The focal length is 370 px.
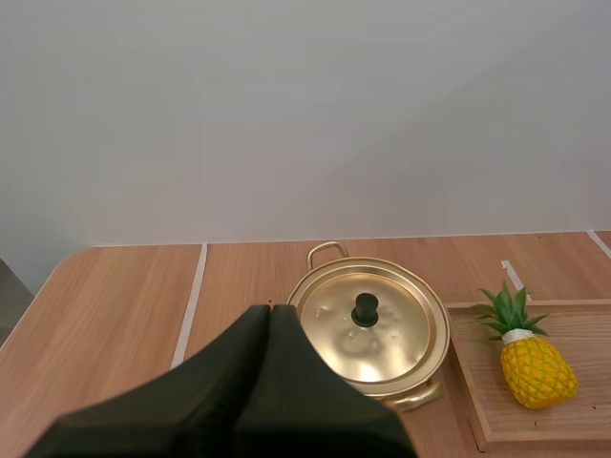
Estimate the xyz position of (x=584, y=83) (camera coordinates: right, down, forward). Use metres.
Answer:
(0.320, -0.170, 0.431)

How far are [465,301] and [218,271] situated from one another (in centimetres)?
34.2

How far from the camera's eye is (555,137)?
0.477 m

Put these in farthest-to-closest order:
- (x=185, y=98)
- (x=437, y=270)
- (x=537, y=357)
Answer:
1. (x=437, y=270)
2. (x=185, y=98)
3. (x=537, y=357)

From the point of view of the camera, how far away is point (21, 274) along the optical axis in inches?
23.74

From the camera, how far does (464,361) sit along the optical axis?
1.304 ft

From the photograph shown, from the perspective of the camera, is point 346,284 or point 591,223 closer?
point 346,284

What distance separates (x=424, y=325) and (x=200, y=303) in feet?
0.939

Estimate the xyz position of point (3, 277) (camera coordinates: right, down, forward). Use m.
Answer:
(-0.564, 0.090, 0.671)

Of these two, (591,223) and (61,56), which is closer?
(61,56)

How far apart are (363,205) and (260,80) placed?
0.225 meters

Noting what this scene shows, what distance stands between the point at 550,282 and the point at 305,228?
0.351 meters

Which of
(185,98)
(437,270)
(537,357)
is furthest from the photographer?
(437,270)

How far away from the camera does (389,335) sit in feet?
1.197

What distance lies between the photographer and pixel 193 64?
401mm

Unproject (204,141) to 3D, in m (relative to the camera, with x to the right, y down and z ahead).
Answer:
(-0.135, -0.108, 0.464)

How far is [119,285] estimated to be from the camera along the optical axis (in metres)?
0.516

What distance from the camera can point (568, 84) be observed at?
0.431 metres

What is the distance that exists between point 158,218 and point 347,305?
319 millimetres

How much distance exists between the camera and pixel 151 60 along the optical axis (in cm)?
39.6

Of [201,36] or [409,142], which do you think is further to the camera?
[409,142]

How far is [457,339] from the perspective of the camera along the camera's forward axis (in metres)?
0.432

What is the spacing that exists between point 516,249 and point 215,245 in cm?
45.9
